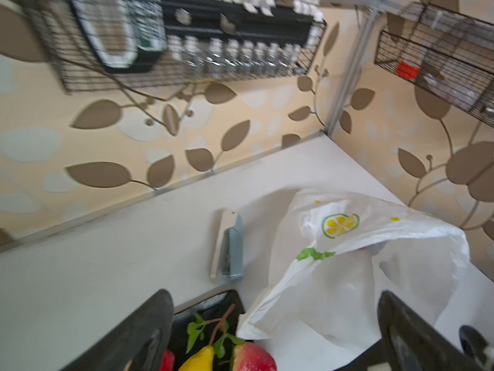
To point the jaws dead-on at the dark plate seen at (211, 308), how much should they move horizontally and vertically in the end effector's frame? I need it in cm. 11.8cm to the left and 28.0cm down
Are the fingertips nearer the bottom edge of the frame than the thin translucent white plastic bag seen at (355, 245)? yes
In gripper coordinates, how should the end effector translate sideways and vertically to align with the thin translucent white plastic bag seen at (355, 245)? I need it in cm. 11.8cm to the right and 11.9cm down
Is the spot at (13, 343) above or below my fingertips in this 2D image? below
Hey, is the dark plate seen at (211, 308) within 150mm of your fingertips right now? no
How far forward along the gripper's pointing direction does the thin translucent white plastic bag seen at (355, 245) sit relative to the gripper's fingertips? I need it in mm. 169mm
